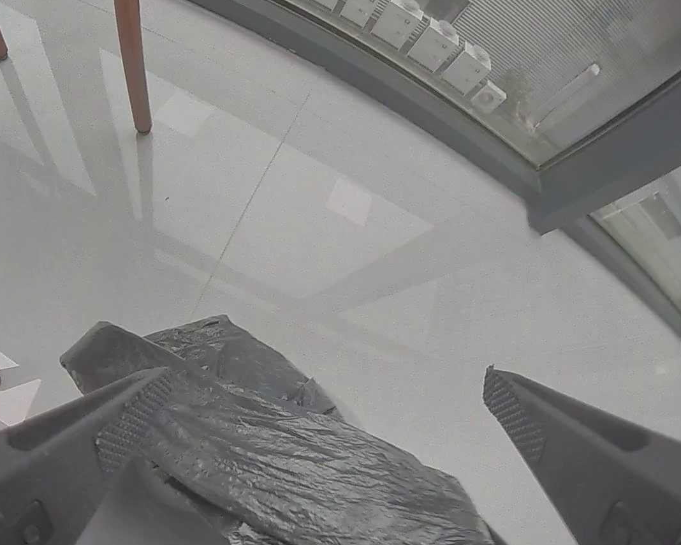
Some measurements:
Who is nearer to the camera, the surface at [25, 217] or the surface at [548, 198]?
The surface at [25, 217] is closest.
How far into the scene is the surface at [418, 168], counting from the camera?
Maybe 68cm.
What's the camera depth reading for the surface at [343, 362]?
50cm or so.
